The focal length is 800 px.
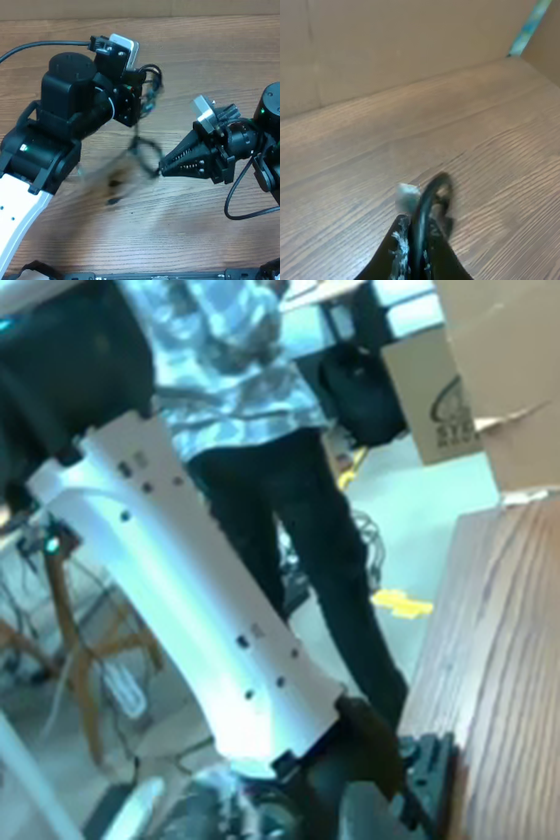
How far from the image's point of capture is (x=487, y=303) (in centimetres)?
84.7

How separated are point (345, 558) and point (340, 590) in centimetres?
6.6

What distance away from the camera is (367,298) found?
339.4 cm

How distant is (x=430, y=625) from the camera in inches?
30.97

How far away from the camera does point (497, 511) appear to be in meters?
0.934

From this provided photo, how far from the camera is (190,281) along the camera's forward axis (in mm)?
1340

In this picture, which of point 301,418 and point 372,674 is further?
point 372,674

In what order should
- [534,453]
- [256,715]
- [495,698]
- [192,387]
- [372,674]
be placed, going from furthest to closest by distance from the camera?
[372,674] → [192,387] → [534,453] → [495,698] → [256,715]

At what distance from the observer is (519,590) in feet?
2.557

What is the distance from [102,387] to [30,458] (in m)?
0.047

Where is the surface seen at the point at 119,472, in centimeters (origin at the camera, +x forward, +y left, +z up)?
(38.2, 7.7, 4.2)

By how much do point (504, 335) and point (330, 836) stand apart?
624 mm

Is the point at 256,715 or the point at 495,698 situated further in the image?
the point at 495,698

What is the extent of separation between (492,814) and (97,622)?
6.407 feet

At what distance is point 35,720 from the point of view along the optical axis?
2.487 m

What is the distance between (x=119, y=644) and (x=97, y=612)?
168 millimetres

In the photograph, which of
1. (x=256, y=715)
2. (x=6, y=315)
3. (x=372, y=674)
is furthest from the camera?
(x=372, y=674)

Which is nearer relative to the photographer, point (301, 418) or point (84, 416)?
point (84, 416)

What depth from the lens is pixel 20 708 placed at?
2.585m

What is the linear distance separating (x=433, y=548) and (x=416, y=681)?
214.7cm

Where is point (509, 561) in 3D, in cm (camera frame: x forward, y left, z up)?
(83.1, -24.1, -0.1)

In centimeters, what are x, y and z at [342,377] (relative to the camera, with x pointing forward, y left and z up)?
(386.9, -30.9, 89.9)

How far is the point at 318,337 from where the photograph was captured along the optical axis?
12.556ft
